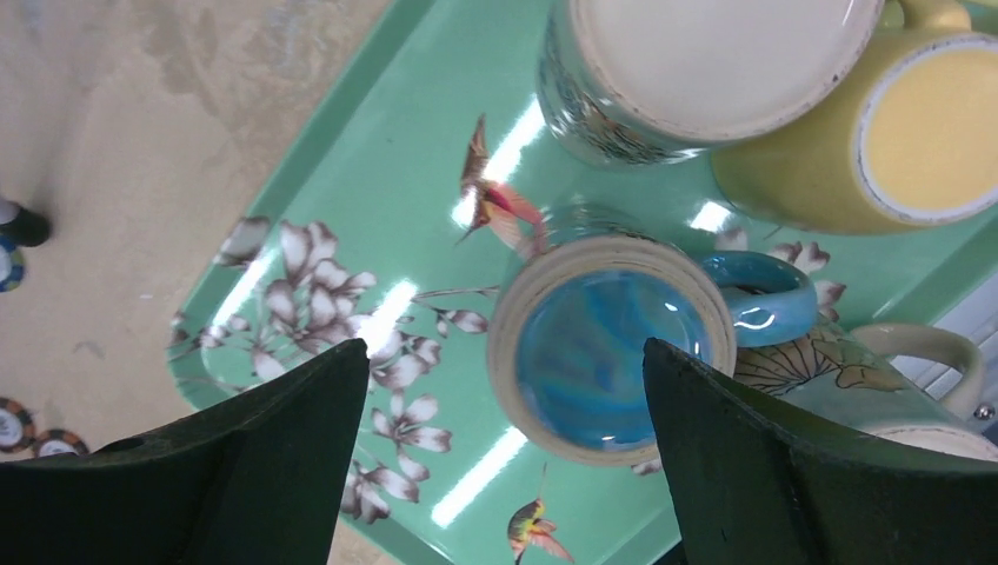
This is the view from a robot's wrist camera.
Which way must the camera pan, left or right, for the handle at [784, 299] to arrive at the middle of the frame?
Right
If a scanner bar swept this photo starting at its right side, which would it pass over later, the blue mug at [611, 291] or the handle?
The blue mug
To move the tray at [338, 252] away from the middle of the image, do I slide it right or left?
Left
